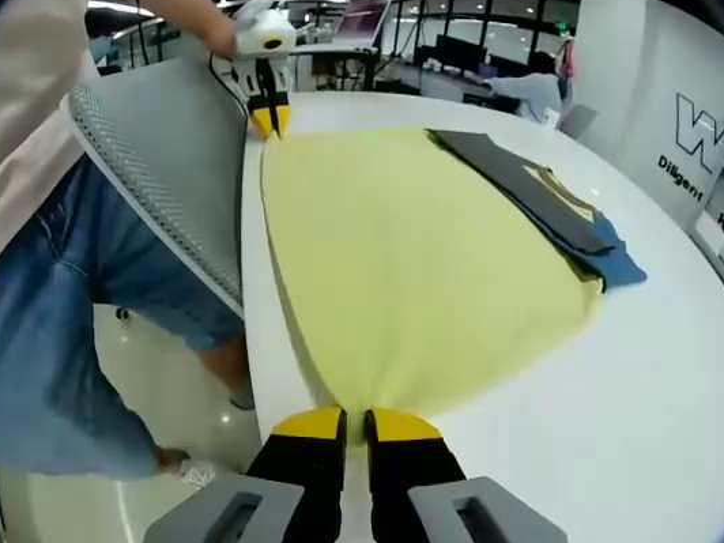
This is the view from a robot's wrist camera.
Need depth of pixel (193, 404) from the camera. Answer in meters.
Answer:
0.799 m.
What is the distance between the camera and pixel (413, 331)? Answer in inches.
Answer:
6.1 in.
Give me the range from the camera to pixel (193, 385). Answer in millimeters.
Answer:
851 mm.
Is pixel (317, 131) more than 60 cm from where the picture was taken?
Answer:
No.
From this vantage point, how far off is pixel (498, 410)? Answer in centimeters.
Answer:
12.3 cm.
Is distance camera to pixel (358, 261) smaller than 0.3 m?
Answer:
Yes.
